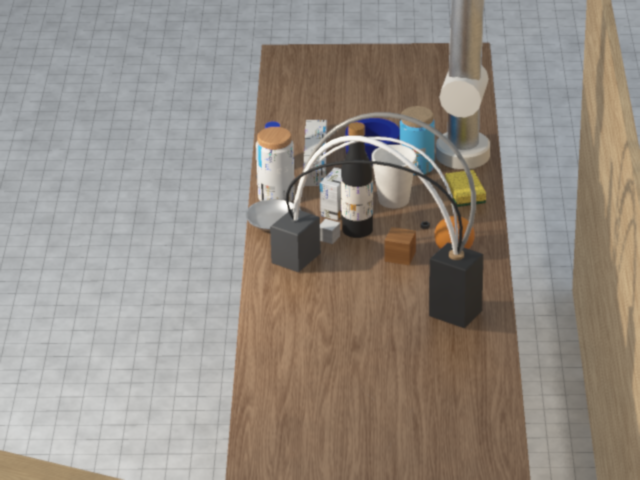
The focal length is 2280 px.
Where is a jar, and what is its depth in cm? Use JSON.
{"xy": [419, 136], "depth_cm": 450.5}
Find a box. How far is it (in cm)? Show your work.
Pixel: (331, 195)
Opposite edges: (331, 172), (331, 218)
Size in pixels = 218 - 172 = 46 px
Physical size ~ 9.0 cm
Depth = focal length * physical size / size in pixels = 2280 * 9.0 / 46 = 446.1 cm
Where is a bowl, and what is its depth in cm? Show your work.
Pixel: (267, 213)
Opposite edges: (258, 202), (277, 220)
Size in pixels = sqrt((277 - 258)**2 + (220 - 202)**2) = 26 px
Physical size ~ 5.4 cm
Depth = focal length * physical size / size in pixels = 2280 * 5.4 / 26 = 473.5 cm
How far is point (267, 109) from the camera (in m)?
4.795
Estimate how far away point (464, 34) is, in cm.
443.1
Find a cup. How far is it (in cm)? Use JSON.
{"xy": [393, 179], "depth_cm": 441.4}
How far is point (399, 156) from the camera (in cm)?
405.3
